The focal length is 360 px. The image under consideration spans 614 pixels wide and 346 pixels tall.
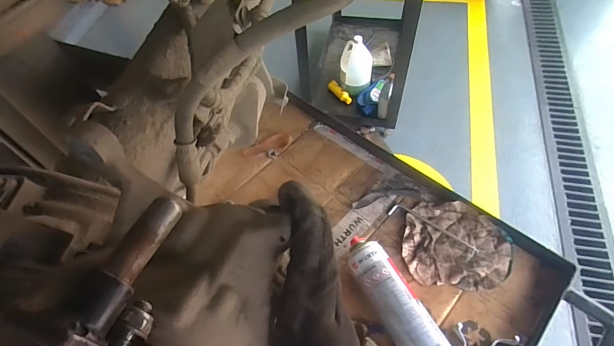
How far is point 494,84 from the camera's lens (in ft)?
6.263

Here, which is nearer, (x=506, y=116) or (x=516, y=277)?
(x=516, y=277)

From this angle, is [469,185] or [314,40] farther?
[314,40]

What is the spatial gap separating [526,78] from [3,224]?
86.40 inches

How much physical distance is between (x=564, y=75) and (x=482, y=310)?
1.827 metres

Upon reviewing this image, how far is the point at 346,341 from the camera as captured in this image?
17.1 cm

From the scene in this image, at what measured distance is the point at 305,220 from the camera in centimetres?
17.0

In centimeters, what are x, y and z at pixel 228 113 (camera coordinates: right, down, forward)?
(-7.3, -5.6, 34.1)

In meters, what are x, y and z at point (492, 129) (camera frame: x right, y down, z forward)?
(0.885, -0.208, 1.742)

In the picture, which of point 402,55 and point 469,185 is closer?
point 402,55

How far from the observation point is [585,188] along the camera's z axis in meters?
1.535

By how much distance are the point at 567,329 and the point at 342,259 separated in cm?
107.5

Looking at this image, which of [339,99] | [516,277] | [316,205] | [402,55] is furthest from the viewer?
[339,99]

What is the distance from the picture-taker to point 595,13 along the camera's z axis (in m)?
2.187

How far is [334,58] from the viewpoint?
206.3 centimetres

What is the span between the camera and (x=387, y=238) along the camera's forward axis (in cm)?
65.6

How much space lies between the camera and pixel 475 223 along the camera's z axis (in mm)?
643

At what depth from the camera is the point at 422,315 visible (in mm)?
520

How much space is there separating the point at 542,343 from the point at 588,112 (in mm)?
1414

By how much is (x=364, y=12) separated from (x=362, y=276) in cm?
183.5

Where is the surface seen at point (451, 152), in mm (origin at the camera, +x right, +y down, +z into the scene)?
(680, -98, 1709)

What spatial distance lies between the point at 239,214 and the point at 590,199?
177.9cm

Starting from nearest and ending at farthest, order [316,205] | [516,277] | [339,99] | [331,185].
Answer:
[316,205]
[516,277]
[331,185]
[339,99]
